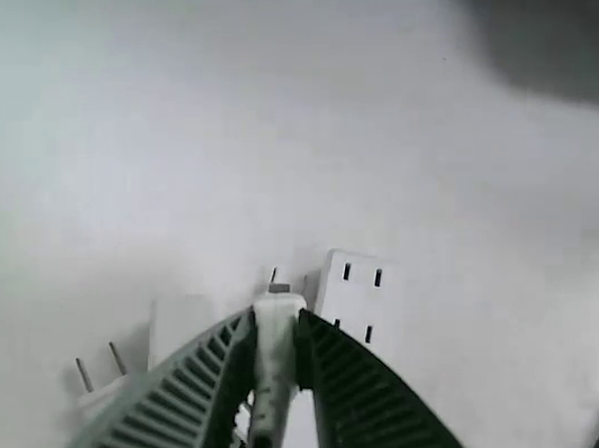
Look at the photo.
Input: Say which is more distant from the camera: the spot at (569, 217) or the white two-prong plug located at (275, 311).
Output: My answer is the spot at (569, 217).
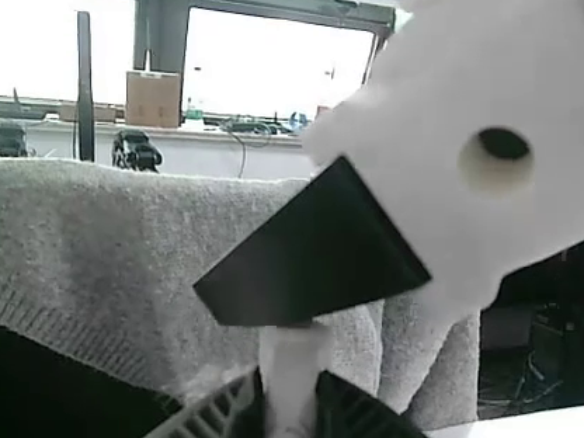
Input: Say which is more distant from the camera: the spot at (261, 101) or the spot at (149, 336).
Output: My answer is the spot at (261, 101).
